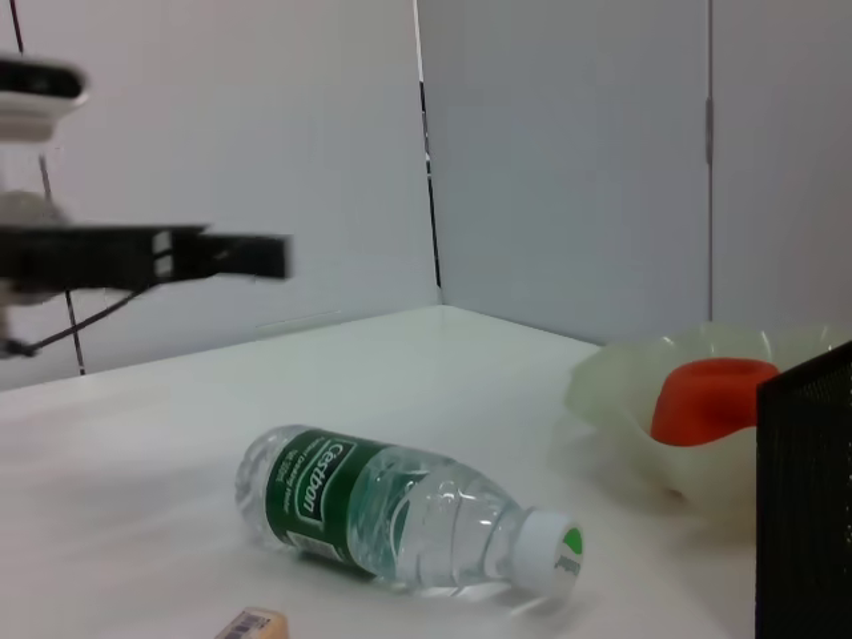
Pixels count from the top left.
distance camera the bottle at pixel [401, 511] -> around 352 mm
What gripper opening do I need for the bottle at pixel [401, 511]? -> around 61 mm
